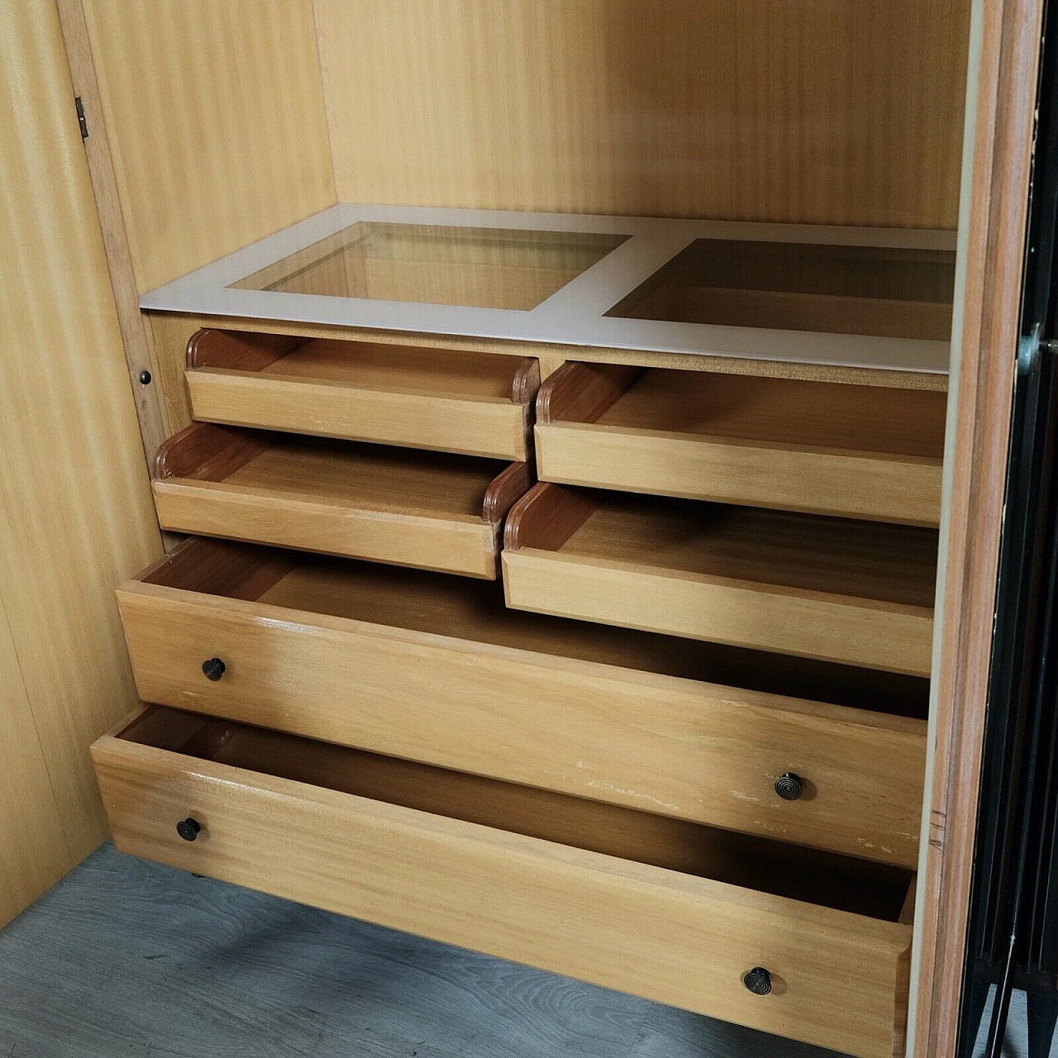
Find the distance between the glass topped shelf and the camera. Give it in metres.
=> 1.97 metres
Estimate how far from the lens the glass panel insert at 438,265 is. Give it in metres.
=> 2.07 metres
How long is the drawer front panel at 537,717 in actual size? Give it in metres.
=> 0.76 metres
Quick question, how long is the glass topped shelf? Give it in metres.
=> 0.82 metres
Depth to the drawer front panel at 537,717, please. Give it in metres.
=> 1.82 metres
